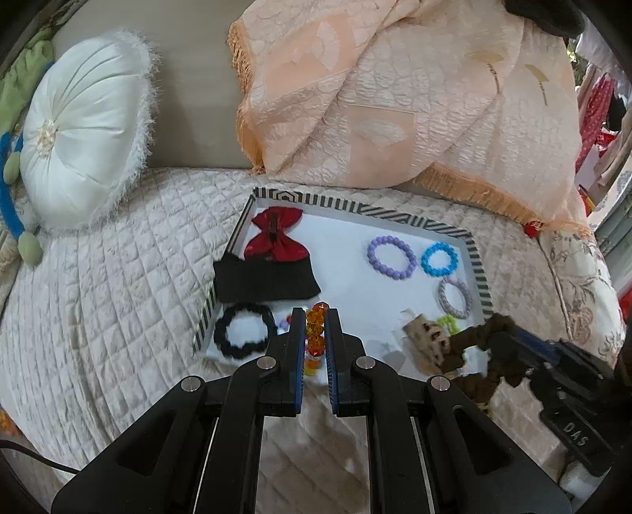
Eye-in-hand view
Q1. I'd like the distance from the camera to the peach fringed blanket at (395,91). Use inches. Format: JSON
A1. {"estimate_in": 11.0}

Q2. From this vantage point, how far off is the red bow at (275,233) (inches)? Format: JSON
A2. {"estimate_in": 10.9}

Q3. Estimate the camera's range to the striped tray at (480,273). Use inches. Format: JSON
A3. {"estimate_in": 11.1}

Q4. Looking at this photo, is the spot at (201,265) or the spot at (260,324) farther from where the picture was taken? Format: JSON
A4. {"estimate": "spot at (201,265)"}

Q5. Along the viewing direction, how far away is the black scrunchie at (245,330) (inches)? Format: JSON
A5. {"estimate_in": 9.5}

Q6. What distance separates the spot at (181,255) from the camera (inches)? Format: JSON
A6. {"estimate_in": 11.5}

Q7. How far are the striped tray at (480,273) and the black scrunchie at (245,330) from each other (inches)? Format: JSON
A7. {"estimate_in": 12.3}

Q8. For this image, determine the depth of the spot at (353,366). Use inches. Format: JSON
A8. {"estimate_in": 3.0}

